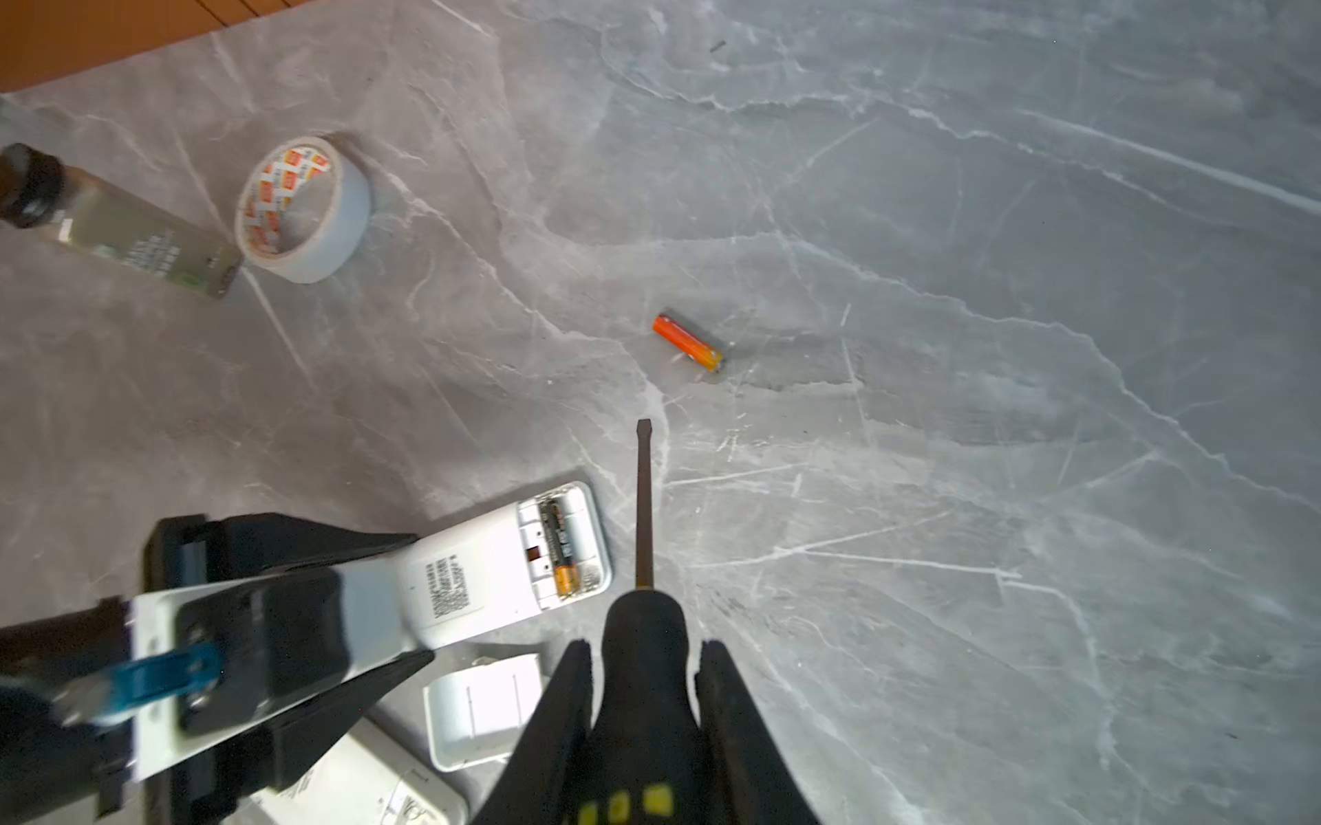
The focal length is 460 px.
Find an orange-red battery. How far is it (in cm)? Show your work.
Position in the image: (667, 328)
Edge pixels: (655, 319), (720, 365)
Span in the image = sqrt((720 - 655)^2 + (365 - 319)^2) = 80 px
Actual span ≈ 4.2 cm
Depth = focal length * actual span / span in the image = 460 * 4.2 / 80 = 24.1 cm
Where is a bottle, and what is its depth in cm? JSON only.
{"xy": [181, 250], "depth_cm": 31.8}
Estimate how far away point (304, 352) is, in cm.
31.9
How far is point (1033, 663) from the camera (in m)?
0.19
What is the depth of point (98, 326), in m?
0.38
